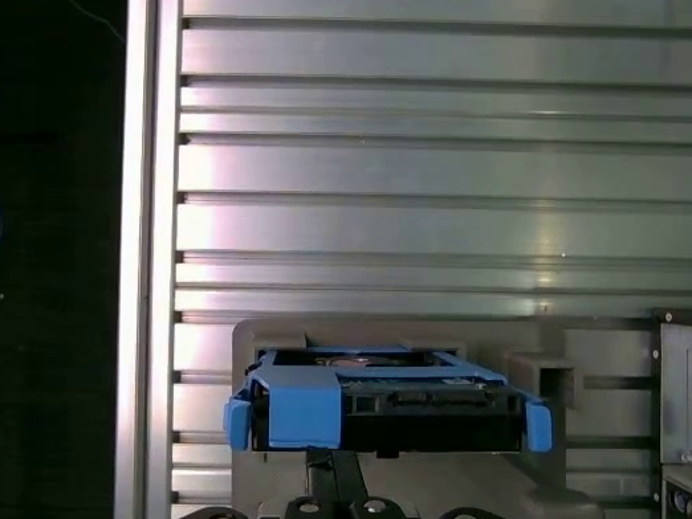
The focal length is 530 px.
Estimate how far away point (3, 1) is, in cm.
117.4
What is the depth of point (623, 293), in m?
0.351
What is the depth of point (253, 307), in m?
0.349
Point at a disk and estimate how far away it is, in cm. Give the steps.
Location: (387, 397)
Opposite edges: (228, 399), (546, 405)
Span in the image = sqrt((546 - 228)**2 + (405 - 399)**2) = 318 px
Actual span ~ 11.4 cm
Depth = focal length * actual span / span in the image = 530 * 11.4 / 318 = 19.0 cm
